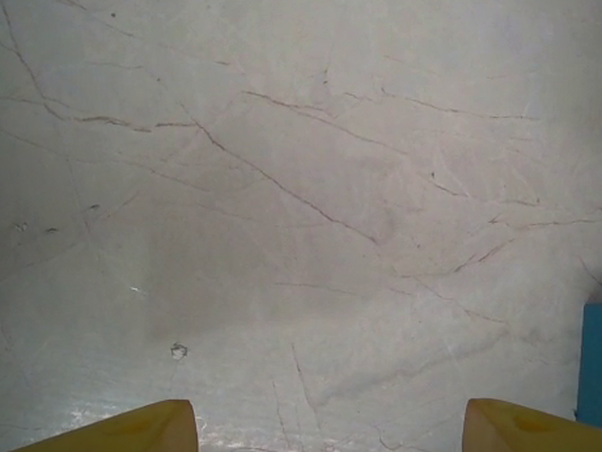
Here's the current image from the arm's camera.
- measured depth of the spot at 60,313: 13.4 centimetres
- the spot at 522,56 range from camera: 15.2 centimetres
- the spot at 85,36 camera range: 12.9 centimetres
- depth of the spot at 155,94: 13.3 centimetres
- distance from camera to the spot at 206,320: 14.1 centimetres
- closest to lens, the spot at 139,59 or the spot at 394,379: the spot at 139,59
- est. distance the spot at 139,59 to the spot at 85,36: 1.3 centimetres
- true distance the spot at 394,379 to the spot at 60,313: 9.5 centimetres
